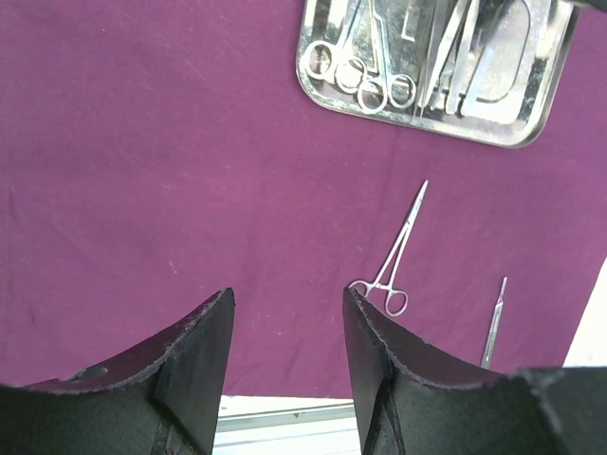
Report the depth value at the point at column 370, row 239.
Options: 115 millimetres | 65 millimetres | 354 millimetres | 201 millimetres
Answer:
354 millimetres
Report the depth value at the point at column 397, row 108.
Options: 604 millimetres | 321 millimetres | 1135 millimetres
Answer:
321 millimetres
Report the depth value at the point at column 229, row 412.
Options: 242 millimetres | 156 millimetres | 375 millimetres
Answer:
375 millimetres
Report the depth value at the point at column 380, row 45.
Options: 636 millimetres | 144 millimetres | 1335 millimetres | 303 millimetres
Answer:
303 millimetres
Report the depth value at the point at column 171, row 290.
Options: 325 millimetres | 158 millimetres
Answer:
325 millimetres
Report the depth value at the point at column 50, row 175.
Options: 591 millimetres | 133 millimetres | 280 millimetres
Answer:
280 millimetres
